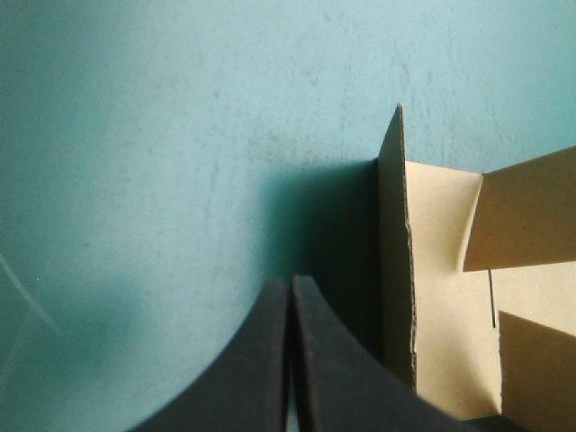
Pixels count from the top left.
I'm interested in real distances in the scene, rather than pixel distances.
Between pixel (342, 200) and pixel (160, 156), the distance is 12.5 cm.
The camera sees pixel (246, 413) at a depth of 6.2 cm.
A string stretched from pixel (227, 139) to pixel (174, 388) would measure 14.3 cm.
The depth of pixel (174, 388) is 23.3 cm.
